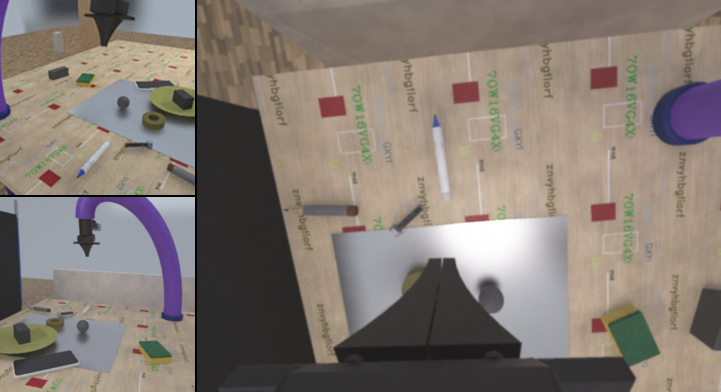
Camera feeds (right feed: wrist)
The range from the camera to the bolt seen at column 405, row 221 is 355mm.
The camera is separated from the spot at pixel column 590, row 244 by 374mm.
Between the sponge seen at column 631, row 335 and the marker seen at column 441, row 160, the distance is 436mm.
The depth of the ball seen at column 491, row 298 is 347mm.
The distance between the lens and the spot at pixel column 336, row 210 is 352mm.
